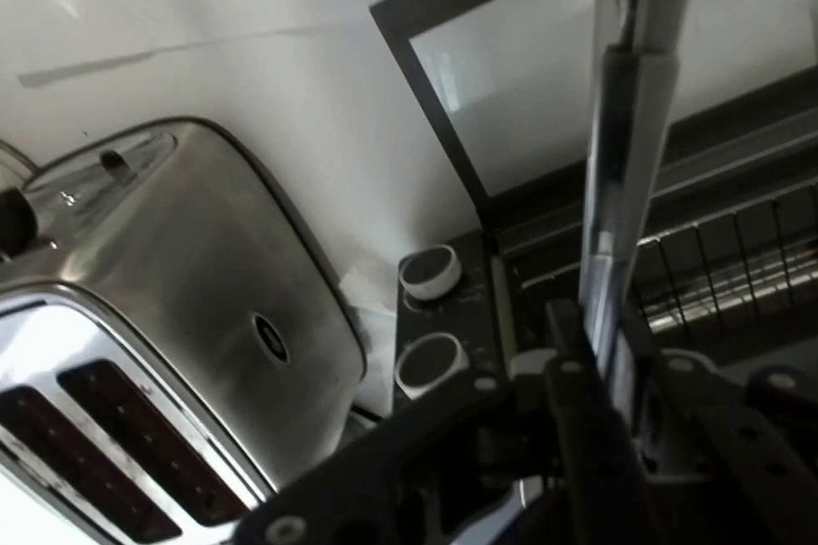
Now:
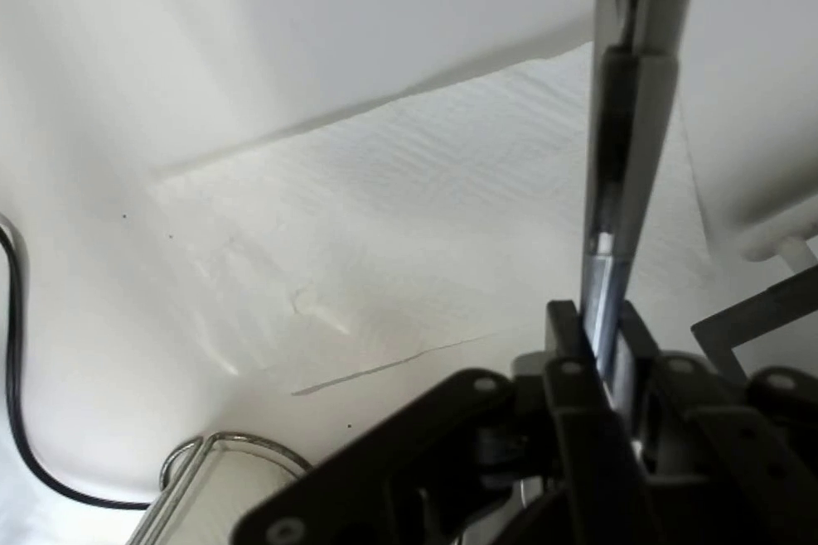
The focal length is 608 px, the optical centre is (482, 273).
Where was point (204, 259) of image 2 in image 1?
out of view
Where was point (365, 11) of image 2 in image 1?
out of view
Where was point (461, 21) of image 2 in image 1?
out of view
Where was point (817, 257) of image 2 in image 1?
out of view
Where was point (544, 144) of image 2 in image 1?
out of view
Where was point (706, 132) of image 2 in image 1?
out of view
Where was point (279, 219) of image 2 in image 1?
out of view
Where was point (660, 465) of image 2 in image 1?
on the gripper
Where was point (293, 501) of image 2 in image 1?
on the gripper
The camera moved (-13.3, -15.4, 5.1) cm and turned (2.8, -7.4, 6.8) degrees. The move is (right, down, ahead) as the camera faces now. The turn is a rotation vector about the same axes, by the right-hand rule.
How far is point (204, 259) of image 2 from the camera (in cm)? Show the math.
Same point in image 1: out of view, so can't triangulate
Depth by eye ≈ 36.5 cm
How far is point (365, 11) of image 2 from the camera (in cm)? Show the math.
Same point in image 1: out of view, so can't triangulate
Depth by eye ≈ 29.3 cm
